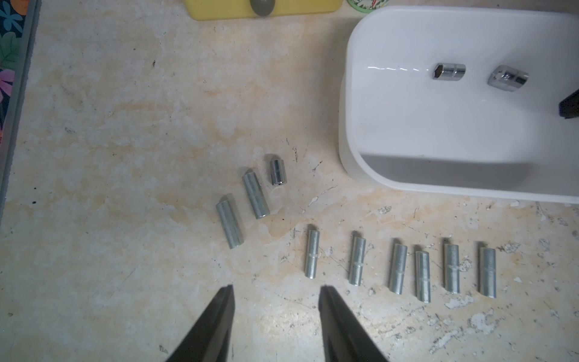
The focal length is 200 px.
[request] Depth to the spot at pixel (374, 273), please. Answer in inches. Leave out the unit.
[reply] 8.7
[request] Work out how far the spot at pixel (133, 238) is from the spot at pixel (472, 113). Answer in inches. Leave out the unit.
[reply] 16.4
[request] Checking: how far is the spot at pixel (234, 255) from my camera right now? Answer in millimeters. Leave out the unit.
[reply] 225
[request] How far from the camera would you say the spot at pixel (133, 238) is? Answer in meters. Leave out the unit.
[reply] 0.229
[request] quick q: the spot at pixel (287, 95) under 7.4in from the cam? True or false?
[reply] False.
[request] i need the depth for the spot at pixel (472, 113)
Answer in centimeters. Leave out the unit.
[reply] 24.1
